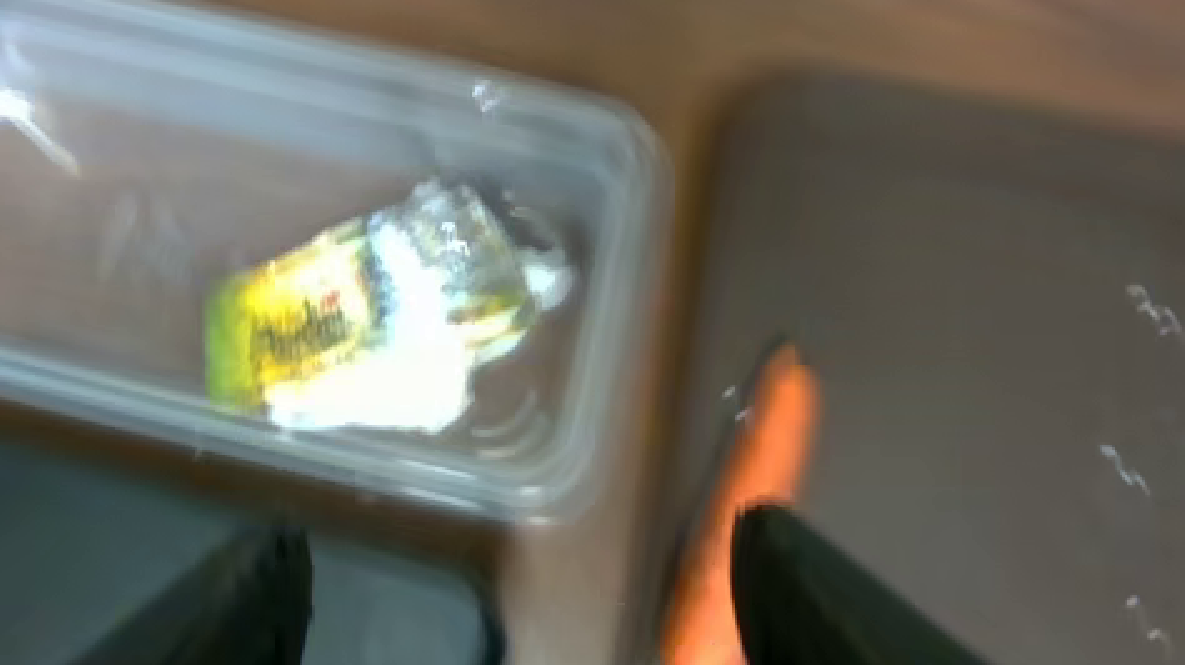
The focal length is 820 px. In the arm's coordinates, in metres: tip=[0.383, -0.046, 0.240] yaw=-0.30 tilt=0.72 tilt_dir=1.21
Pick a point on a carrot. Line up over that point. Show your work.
Carrot: at (701, 646)
Spot straight below the gripper: (487, 493)
Error right in the image ≈ 0.080 m
Error up in the image ≈ -0.054 m
Image right, in the arm's axes = (cos(yaw), sin(yaw)) = (cos(-0.30), sin(-0.30)) = (0.955, -0.296)
Image up, in the arm's axes = (-sin(yaw), cos(yaw)) = (0.296, 0.955)
Move = error right · image right + error up · image up = 0.080 · (0.955, -0.296) + (-0.054) · (0.296, 0.955) = (0.060, -0.075) m
New position = tip + move = (0.383, -0.046) + (0.060, -0.075) = (0.443, -0.121) m
Distance to move = √(0.060² + (-0.075)²) = 0.096 m
Lined up to begin with (within 0.02 m)? 0.096 ≥ 0.02, so no
